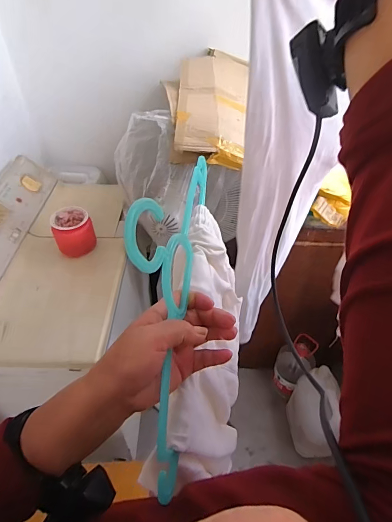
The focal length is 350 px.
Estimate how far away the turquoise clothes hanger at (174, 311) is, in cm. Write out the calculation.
Edges: (199, 156), (165, 505)
Physical size ≈ 37.0 cm
Apparent size = √((199 − 165)² + (505 − 156)²) = 351 px
Depth = focal length × physical size ÷ apparent size = 350 × 37.0 ÷ 351 = 36.9 cm
